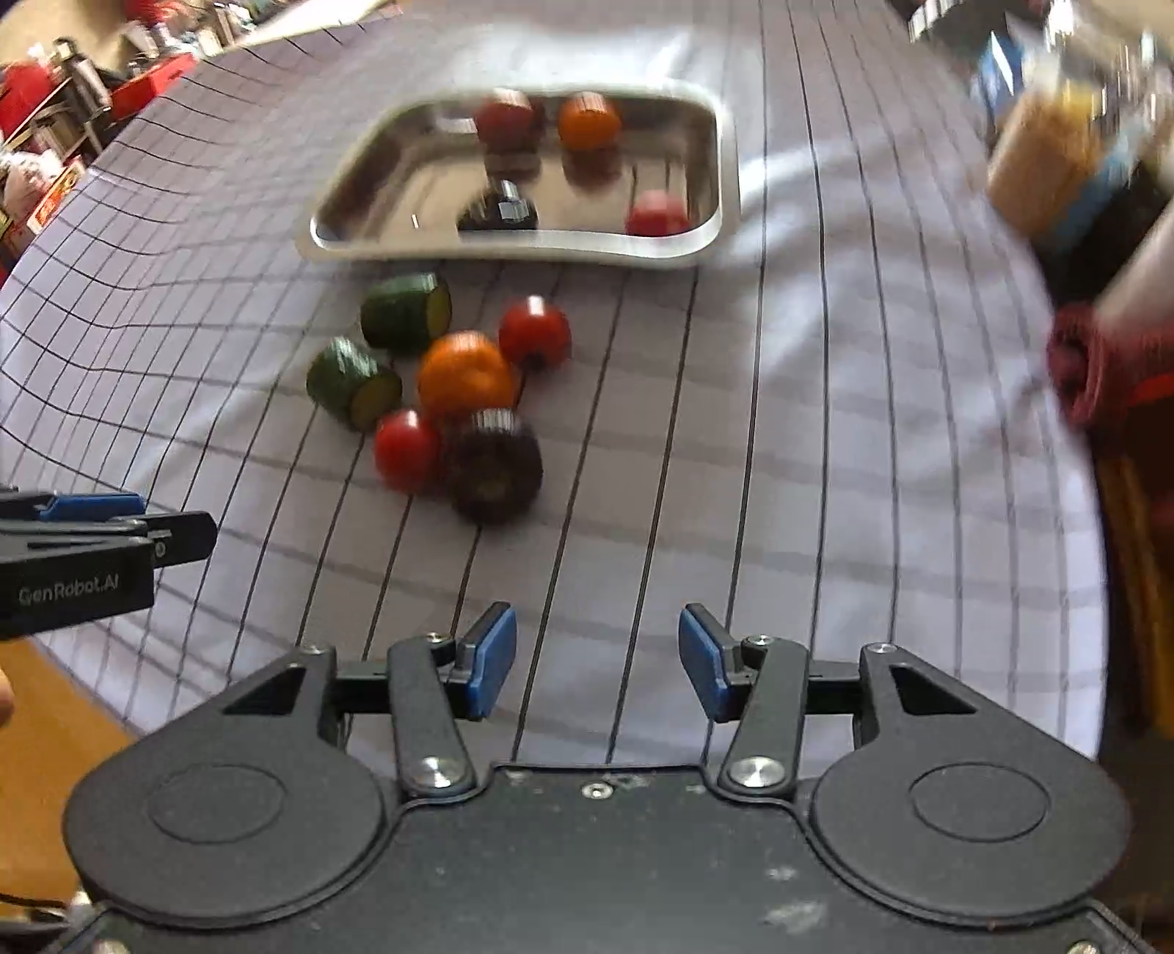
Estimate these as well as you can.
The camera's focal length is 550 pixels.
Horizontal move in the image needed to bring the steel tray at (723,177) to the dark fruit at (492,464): left.
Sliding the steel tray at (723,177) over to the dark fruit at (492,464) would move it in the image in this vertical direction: down.
